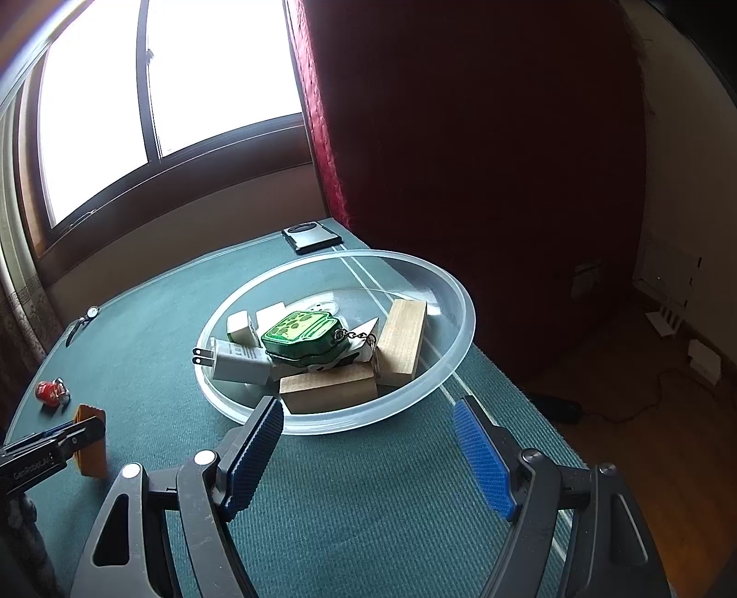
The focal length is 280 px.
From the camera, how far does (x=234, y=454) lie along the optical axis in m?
0.072

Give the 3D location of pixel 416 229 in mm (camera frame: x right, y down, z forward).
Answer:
(93, -189, 547)

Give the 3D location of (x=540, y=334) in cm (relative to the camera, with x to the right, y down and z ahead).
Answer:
(60.2, 3.8, 88.1)

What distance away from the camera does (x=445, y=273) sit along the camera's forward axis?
249 millimetres

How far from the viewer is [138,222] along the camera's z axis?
543 mm

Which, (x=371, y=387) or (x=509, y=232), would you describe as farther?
(x=509, y=232)

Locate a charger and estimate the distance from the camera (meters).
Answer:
(240,363), 0.184 meters

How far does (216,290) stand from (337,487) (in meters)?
0.331

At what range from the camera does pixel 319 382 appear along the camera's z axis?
169mm

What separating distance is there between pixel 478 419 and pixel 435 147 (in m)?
0.546

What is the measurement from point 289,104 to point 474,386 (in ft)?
2.983

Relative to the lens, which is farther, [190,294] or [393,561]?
[190,294]

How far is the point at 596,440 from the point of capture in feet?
2.241

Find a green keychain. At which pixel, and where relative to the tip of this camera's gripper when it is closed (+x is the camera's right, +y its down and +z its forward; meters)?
(303,338), offset (-0.042, -0.027, 0.044)

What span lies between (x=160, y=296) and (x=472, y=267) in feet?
2.165

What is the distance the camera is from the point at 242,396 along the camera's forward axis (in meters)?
0.194

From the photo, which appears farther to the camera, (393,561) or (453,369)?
(453,369)

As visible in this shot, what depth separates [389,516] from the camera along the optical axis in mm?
122

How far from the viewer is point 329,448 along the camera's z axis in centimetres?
16.0

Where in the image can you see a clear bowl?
(454, 349)
